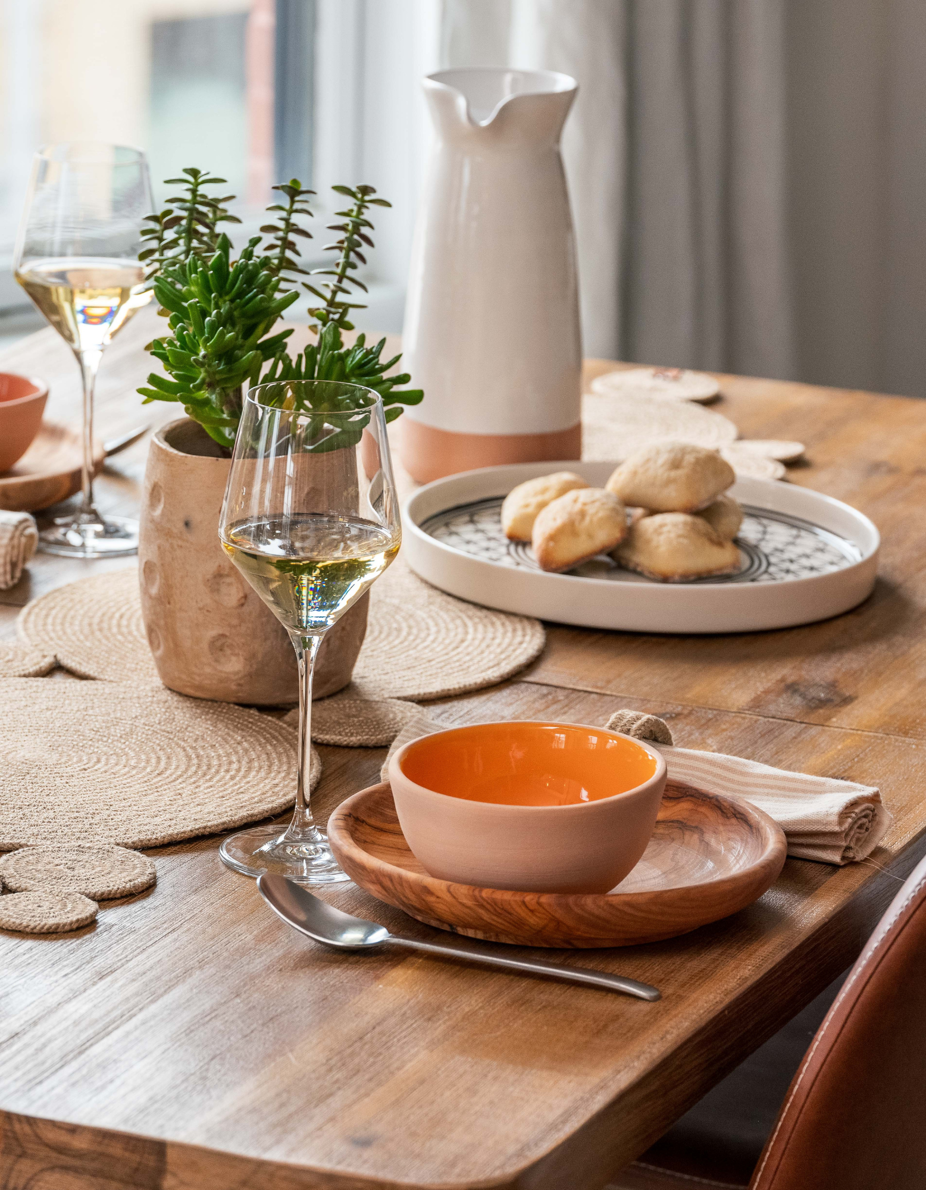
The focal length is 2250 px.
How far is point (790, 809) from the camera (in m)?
1.077
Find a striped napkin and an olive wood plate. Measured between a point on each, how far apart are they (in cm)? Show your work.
Striped napkin: at (763, 785), depth ≈ 110.1 cm
Olive wood plate: at (632, 913), depth ≈ 96.3 cm
Offset in the image plane ≈ 8.6 cm
Depth offset = 110.1 - 96.3 = 13.8 cm
Distance = √(offset in the image plane² + depth offset²) = √(8.6² + 13.8²) = 16.3 cm
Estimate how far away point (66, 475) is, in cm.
153.1
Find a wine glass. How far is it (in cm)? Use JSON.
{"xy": [308, 556], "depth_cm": 103.5}
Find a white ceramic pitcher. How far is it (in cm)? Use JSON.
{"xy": [493, 278], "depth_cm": 154.6}
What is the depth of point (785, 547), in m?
1.464
